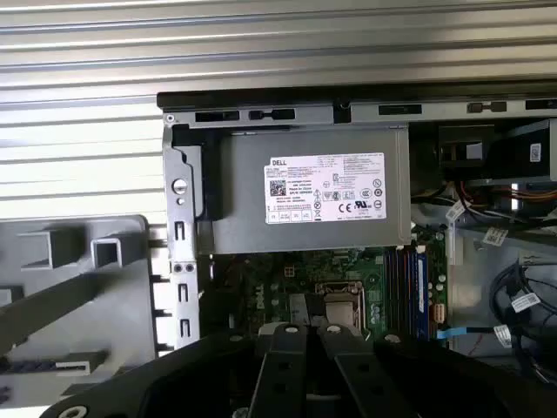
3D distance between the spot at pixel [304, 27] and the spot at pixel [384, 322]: 32.8 cm
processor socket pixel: [335, 306]
